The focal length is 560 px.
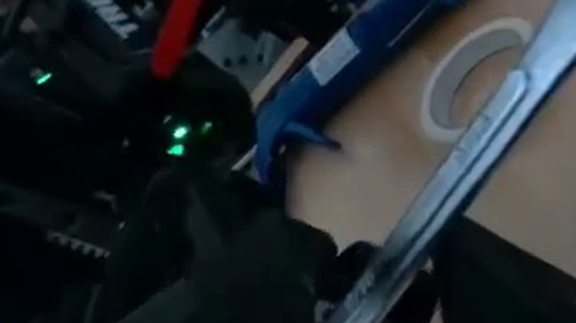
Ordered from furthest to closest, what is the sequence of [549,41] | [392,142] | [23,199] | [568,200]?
[392,142] → [568,200] → [23,199] → [549,41]

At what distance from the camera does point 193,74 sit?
0.957 feet

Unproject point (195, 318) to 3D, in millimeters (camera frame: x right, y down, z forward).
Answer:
(-10, 18, 64)

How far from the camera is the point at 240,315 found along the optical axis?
66 millimetres

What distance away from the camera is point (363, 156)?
1.602 ft

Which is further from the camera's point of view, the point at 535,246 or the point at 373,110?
the point at 373,110

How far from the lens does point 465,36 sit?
449 mm

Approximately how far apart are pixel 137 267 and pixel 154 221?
15mm

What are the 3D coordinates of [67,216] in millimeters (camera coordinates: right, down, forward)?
(-70, 17, 179)

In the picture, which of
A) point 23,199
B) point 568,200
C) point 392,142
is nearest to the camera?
point 23,199

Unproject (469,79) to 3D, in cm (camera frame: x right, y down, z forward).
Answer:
(13.9, -6.3, 41.6)

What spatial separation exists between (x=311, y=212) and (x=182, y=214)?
1.138 ft

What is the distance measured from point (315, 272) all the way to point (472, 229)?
73 mm

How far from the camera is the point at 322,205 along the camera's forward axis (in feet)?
1.657

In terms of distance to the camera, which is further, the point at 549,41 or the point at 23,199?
the point at 23,199

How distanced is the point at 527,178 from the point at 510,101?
264 millimetres

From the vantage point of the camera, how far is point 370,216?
43.6 cm

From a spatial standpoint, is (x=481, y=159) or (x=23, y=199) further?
(x=23, y=199)

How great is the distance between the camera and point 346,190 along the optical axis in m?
0.485

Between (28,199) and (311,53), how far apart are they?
1.815ft

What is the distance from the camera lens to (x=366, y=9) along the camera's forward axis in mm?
512

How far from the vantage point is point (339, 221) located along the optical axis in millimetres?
467

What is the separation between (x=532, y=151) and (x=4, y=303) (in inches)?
11.23
